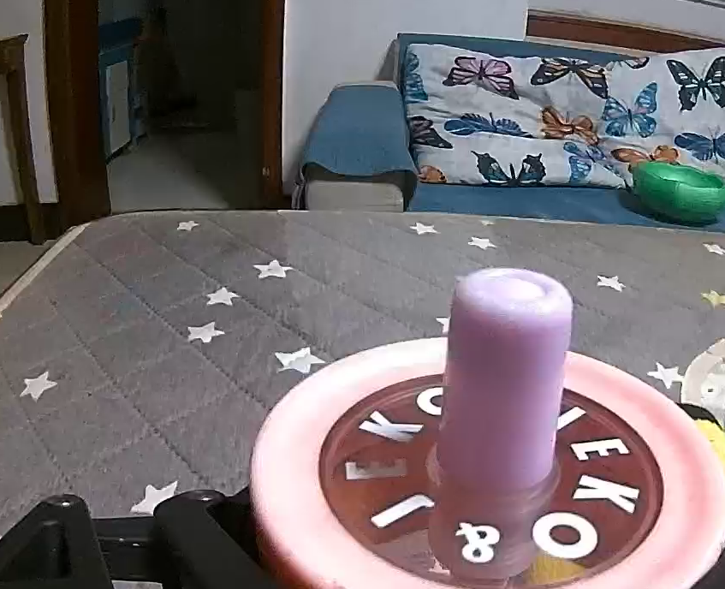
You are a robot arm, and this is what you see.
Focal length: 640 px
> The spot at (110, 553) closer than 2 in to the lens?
no
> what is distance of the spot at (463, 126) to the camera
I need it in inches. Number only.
65.2
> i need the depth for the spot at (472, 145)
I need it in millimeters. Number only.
1627
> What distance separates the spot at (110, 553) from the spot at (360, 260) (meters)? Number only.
0.380
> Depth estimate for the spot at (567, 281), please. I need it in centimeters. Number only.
43.5
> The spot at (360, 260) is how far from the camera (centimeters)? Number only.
46.4
